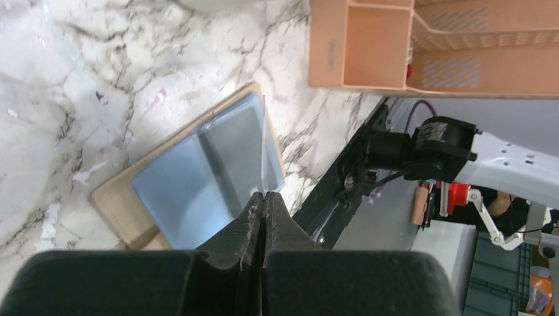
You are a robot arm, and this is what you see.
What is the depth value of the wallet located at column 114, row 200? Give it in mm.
182 mm
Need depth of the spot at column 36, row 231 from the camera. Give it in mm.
152 mm
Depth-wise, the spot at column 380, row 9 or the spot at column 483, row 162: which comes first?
The spot at column 380, row 9
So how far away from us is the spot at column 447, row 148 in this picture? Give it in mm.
390 mm
